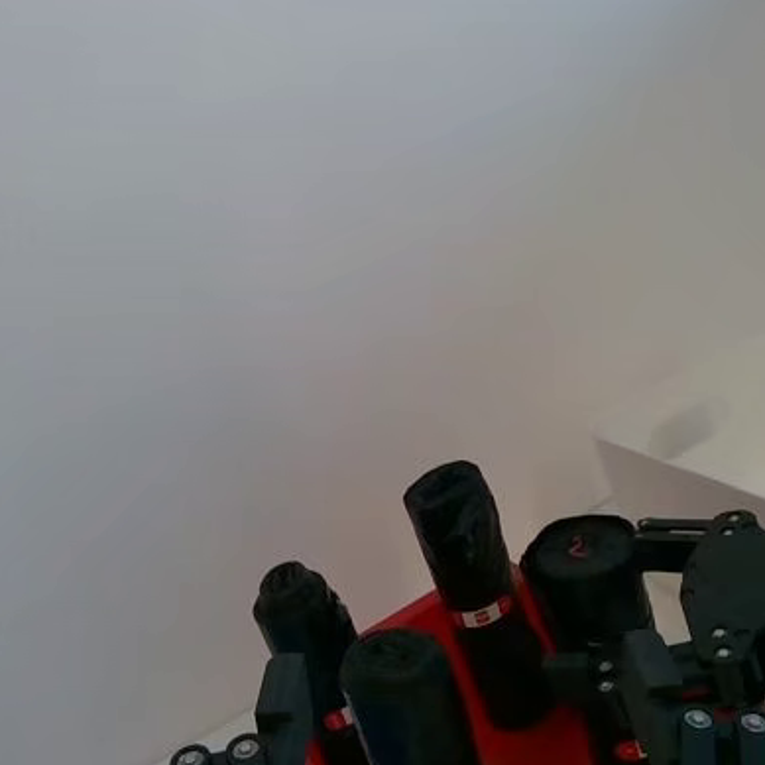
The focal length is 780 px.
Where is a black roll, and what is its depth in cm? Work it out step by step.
Location: (398, 675)
Endpoints: (367, 752), (466, 717)
Size in the image = sqrt((466 - 367)^2 + (752 - 717)^2) = 105 px
Actual size: about 3.8 cm
Distance from the camera = focal length * actual size / size in the image = 780 * 3.8 / 105 = 28.2 cm
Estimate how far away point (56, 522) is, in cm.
45.9
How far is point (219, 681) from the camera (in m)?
0.53
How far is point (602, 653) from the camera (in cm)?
29.9
